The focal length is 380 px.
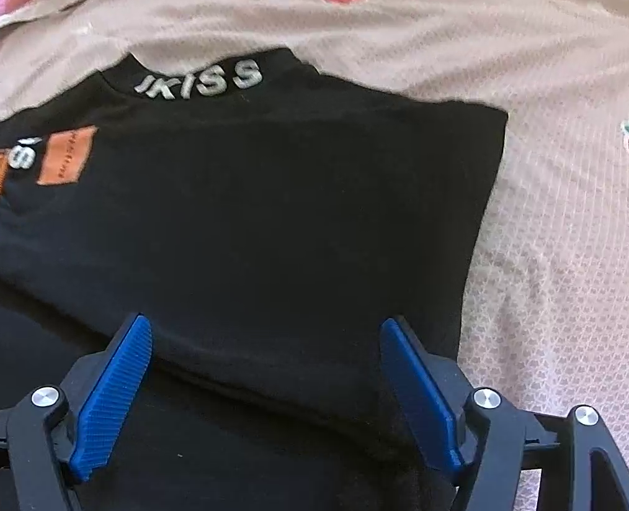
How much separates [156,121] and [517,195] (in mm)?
216

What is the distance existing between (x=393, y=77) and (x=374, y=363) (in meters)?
0.17

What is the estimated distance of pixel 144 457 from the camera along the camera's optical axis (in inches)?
4.85

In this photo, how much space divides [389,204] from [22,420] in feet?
0.51

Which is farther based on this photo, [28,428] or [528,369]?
[528,369]

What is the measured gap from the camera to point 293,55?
232 millimetres

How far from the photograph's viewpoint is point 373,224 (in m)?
0.16

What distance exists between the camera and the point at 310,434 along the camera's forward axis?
127mm

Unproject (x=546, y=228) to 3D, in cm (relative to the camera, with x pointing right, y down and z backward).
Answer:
(11.3, -1.0, -15.9)

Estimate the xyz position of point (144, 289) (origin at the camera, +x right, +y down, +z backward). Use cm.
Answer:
(-7.7, 1.7, -16.0)

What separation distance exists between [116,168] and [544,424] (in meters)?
0.23

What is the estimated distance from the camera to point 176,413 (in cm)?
13.3

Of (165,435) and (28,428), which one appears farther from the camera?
(165,435)

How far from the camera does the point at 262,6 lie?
0.27 meters

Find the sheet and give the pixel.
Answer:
[610, 281]

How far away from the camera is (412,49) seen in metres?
0.23

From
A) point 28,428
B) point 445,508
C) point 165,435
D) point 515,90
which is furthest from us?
point 515,90

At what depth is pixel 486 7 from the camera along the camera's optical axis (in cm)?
24.5
